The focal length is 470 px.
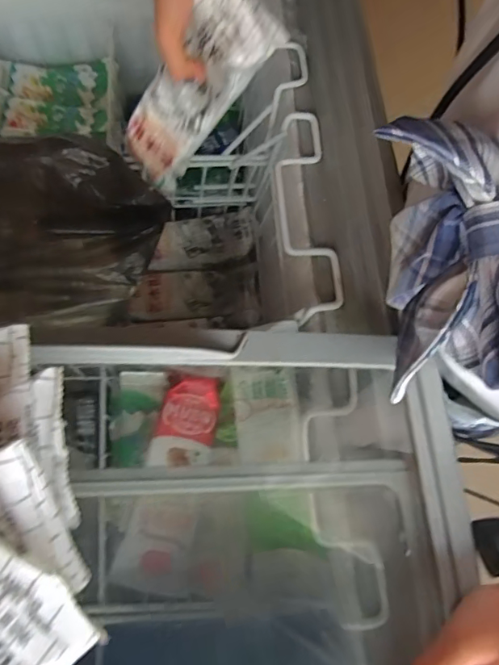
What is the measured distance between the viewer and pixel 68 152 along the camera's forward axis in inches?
14.39

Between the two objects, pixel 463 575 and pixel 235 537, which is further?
pixel 235 537

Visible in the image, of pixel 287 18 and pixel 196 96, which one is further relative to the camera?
pixel 287 18

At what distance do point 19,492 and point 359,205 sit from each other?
330 millimetres

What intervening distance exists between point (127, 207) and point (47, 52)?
1.102ft

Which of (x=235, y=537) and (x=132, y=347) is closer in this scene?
(x=132, y=347)

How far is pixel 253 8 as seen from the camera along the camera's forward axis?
310mm

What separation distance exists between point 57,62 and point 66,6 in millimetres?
81

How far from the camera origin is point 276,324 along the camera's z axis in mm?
413

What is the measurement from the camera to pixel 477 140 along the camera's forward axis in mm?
228

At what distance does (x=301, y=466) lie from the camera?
30.8 cm

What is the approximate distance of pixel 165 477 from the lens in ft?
0.908

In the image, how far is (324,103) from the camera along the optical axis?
0.431 metres

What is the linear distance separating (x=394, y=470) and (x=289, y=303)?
17.1 centimetres

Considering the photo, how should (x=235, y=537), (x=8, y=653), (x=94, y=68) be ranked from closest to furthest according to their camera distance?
1. (x=8, y=653)
2. (x=235, y=537)
3. (x=94, y=68)

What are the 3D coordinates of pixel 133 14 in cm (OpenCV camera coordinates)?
(-14.4, -39.1, 52.8)

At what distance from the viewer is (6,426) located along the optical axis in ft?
0.657

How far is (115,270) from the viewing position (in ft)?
1.237

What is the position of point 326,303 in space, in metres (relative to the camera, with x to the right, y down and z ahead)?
(0.056, -0.027, 0.389)

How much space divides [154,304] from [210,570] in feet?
1.041

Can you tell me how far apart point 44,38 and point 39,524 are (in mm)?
584

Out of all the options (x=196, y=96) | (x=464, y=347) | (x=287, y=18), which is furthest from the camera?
(x=287, y=18)

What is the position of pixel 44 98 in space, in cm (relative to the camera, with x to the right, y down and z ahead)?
(-25.9, -29.7, 53.0)
